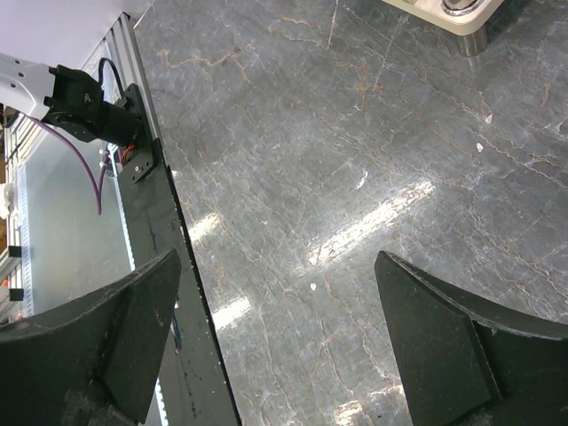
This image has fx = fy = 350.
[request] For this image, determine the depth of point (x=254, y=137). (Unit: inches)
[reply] ~17.7 in
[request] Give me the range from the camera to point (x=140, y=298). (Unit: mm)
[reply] ~108 mm
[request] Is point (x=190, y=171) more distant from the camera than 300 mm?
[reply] yep
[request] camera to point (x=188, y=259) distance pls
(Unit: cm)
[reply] ~47.9 cm
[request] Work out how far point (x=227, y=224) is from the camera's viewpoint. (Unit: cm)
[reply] ~45.1 cm
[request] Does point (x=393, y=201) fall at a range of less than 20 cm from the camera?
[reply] nope
